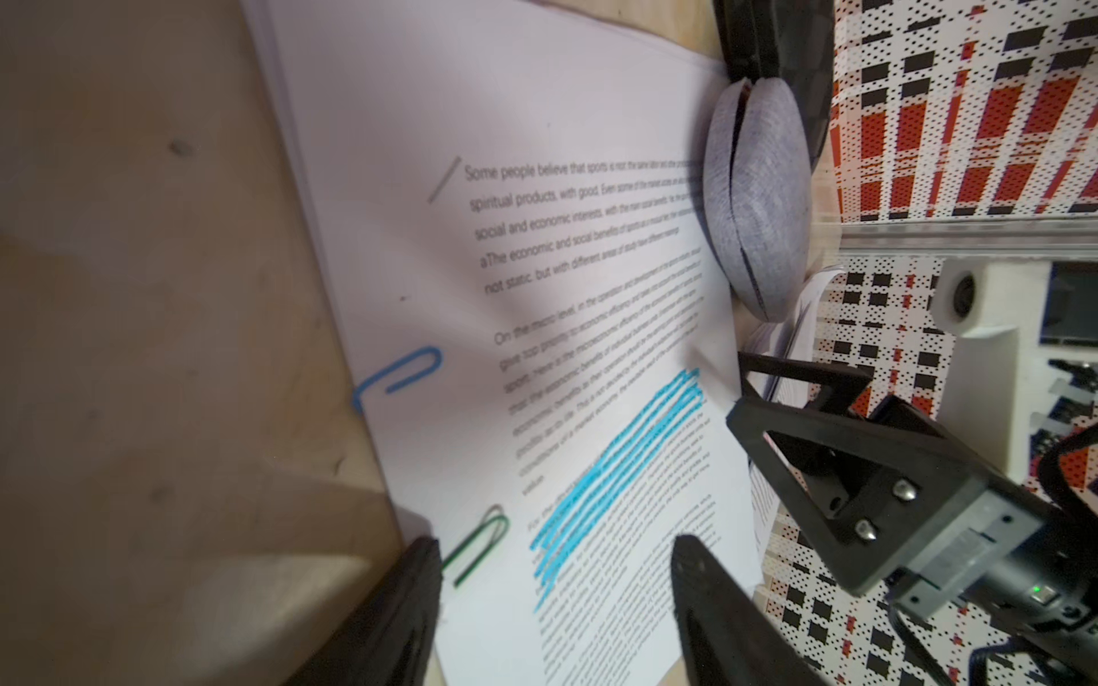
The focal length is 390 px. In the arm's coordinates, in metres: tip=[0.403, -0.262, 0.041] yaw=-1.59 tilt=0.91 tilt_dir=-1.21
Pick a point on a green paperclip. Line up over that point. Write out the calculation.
Green paperclip: pixel (489, 520)
Where the gripper would land: (484, 513)
Error right in the image ~ 0.002 m
Error up in the image ~ -0.003 m
Image right, in the arm's axes = (cos(yaw), sin(yaw)) = (cos(-1.59), sin(-1.59)) = (-0.019, -1.000)
Image up, in the arm's axes = (-sin(yaw), cos(yaw)) = (1.000, -0.019)
Move = error right * image right + error up * image up = 0.002 * (-0.019, -1.000) + (-0.003) * (1.000, -0.019) = (-0.003, -0.002) m
Goal = tip + move = (0.403, -0.262) + (-0.003, -0.002) = (0.400, -0.264) m
Distance to move = sqrt((-0.003)**2 + (-0.002)**2) = 0.004 m
Lined up already (within 0.02 m)? 0.004 < 0.02, so yes
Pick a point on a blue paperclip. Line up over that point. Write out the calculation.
Blue paperclip: pixel (432, 351)
Where the gripper would land: (484, 513)
Error right in the image ~ -0.014 m
Error up in the image ~ 0.048 m
Image right, in the arm's axes = (cos(yaw), sin(yaw)) = (cos(-1.59), sin(-1.59)) = (-0.019, -1.000)
Image up, in the arm's axes = (-sin(yaw), cos(yaw)) = (1.000, -0.019)
Move = error right * image right + error up * image up = -0.014 * (-0.019, -1.000) + 0.048 * (1.000, -0.019) = (0.048, 0.013) m
Goal = tip + move = (0.403, -0.262) + (0.048, 0.013) = (0.451, -0.249) m
Distance to move = sqrt(0.048**2 + 0.013**2) = 0.050 m
Lined up already (within 0.02 m)? 0.050 >= 0.02, so no
